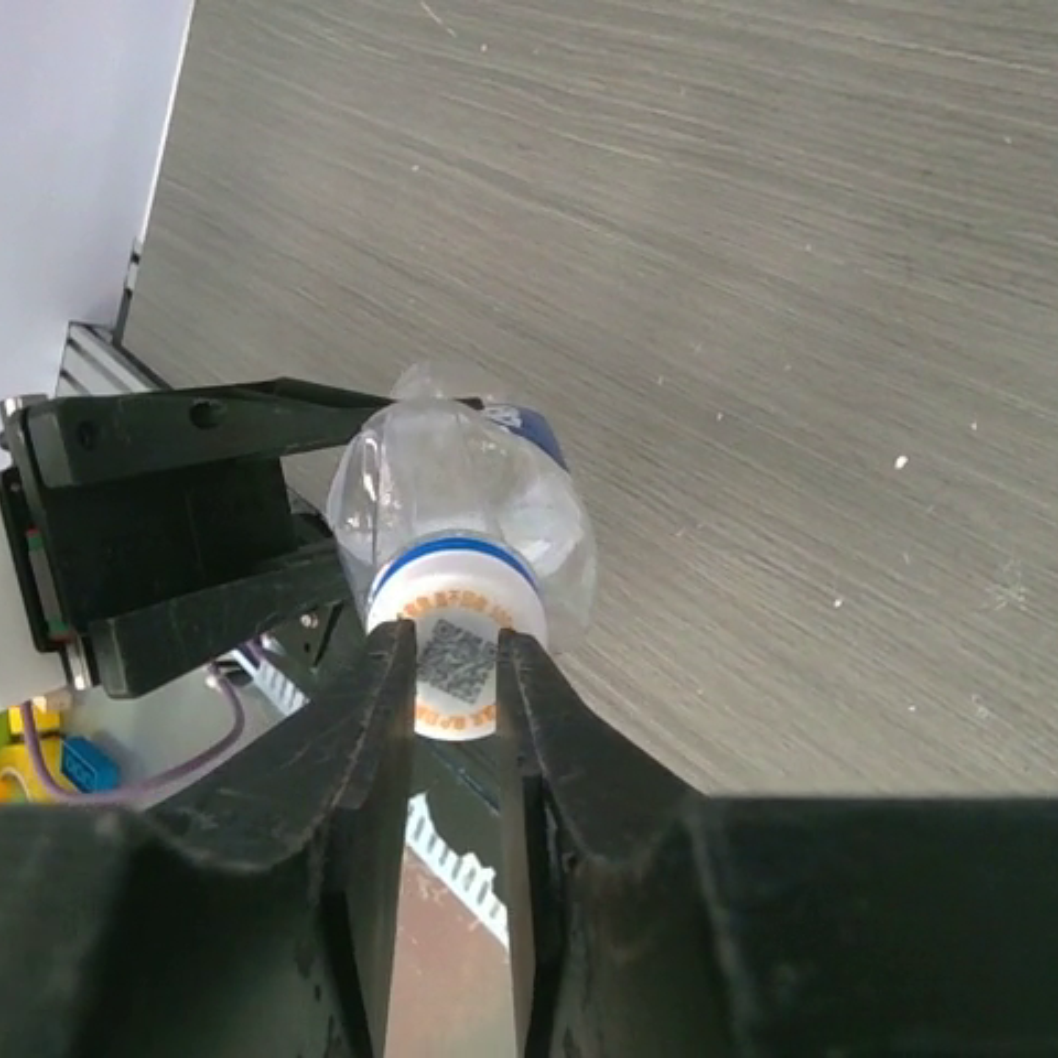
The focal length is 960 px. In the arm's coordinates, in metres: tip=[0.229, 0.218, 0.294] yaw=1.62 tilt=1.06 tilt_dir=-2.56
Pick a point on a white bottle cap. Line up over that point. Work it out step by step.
White bottle cap: at (455, 585)
Spot straight below the gripper: (467, 637)
Offset right in the image ≈ -0.005 m
Offset up in the image ≈ 0.007 m
Image right, in the arm's axes = (cos(yaw), sin(yaw)) = (cos(1.62), sin(1.62)) = (-0.049, 0.999)
Image up, in the arm's axes = (-sin(yaw), cos(yaw)) = (-0.999, -0.049)
Move = offset right × image right + offset up × image up = -0.005 × (-0.049, 0.999) + 0.007 × (-0.999, -0.049) = (-0.007, -0.005) m
Target = tip + move = (0.229, 0.218) + (-0.007, -0.005) = (0.222, 0.213) m
Length of the move = √((-0.007)² + (-0.005)²) = 0.009 m
Lined up before the move (within 0.02 m)? 0.009 < 0.02, so yes
